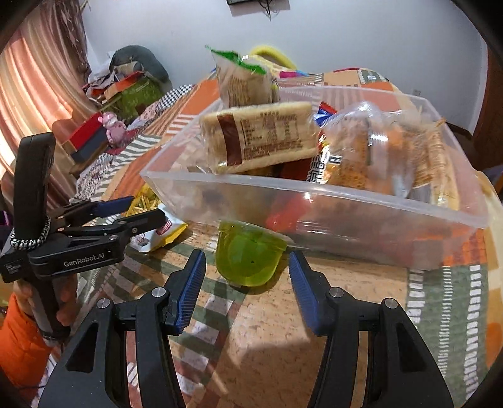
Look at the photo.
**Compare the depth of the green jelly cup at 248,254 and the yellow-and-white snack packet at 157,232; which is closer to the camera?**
The green jelly cup is closer to the camera.

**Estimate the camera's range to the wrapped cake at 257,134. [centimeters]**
Roughly 10.5 cm.

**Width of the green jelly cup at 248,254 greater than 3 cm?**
yes

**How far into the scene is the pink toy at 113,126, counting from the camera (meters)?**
0.804 m from the camera.

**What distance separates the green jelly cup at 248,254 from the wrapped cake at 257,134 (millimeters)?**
About 72 mm.

